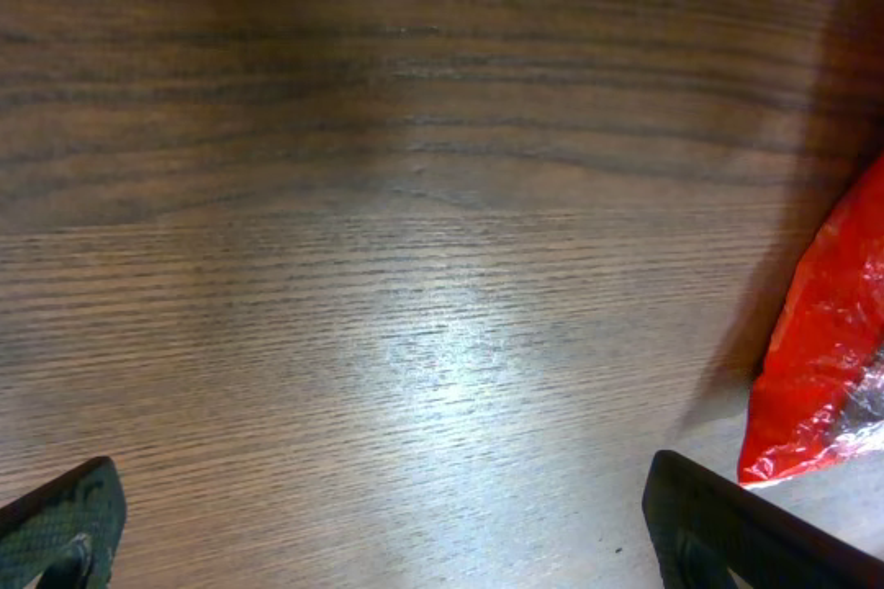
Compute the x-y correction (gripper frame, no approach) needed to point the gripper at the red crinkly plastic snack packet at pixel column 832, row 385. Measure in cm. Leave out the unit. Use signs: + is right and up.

(15.7, -3.8)

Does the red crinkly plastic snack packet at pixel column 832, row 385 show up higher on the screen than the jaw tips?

yes

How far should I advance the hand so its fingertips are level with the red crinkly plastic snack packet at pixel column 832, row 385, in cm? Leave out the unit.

8.2

